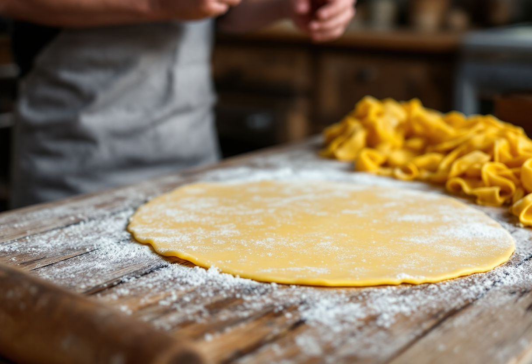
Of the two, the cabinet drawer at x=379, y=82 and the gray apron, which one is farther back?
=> the cabinet drawer
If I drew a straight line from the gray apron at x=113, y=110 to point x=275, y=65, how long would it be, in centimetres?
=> 126 cm
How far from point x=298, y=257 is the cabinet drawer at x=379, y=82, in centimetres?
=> 144 cm
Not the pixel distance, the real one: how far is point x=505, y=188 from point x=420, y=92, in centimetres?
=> 112 cm
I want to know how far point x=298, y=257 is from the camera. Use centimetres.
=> 121 cm
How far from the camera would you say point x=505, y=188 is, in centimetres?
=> 139 cm
